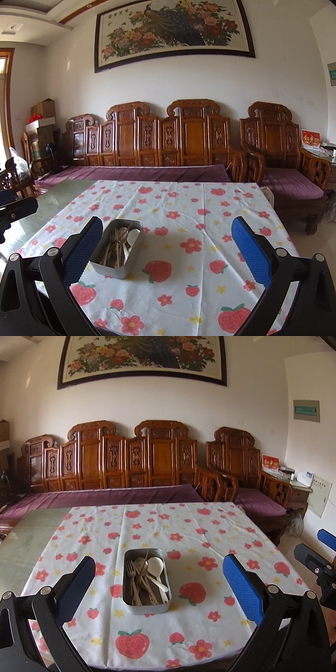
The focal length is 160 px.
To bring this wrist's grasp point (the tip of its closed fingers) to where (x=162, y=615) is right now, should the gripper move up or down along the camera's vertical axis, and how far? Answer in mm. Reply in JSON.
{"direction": "down", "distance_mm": 249}

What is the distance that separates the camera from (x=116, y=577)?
447 mm

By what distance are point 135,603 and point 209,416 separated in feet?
5.620

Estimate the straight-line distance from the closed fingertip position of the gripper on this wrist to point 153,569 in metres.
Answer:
0.382

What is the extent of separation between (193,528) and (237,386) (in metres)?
1.737

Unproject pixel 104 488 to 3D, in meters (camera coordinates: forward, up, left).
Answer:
(1.474, 0.164, 0.625)

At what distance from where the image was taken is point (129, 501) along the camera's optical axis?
3.936 feet

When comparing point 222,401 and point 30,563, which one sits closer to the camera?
point 30,563

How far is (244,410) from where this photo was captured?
146.1 centimetres

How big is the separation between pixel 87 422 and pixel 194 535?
1493 millimetres

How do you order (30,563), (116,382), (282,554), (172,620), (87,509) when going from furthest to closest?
(116,382) > (87,509) > (282,554) > (30,563) > (172,620)

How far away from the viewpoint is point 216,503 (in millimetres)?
987

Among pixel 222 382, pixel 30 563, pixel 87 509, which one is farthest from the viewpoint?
pixel 222 382

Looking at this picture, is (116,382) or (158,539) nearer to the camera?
(158,539)

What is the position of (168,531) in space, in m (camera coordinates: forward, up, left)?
(0.696, -0.119, -0.006)

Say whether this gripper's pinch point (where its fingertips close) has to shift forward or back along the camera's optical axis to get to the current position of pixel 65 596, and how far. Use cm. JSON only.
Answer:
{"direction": "back", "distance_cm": 6.7}

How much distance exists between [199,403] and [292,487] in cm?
123.3

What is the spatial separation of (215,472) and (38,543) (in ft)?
4.445

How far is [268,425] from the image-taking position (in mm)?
1546

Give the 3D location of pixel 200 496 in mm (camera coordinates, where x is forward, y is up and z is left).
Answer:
(1352, 67, -275)

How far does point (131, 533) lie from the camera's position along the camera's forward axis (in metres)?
0.669

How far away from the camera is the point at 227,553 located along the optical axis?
0.571 meters

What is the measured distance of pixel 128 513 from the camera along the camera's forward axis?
32.46 inches

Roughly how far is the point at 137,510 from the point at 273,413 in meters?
2.090

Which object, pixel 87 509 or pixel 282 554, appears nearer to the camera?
pixel 282 554

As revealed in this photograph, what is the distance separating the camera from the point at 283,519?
1202 millimetres

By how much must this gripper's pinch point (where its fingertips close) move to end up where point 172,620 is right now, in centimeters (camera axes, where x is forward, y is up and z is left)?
(20.0, -25.7, -2.2)
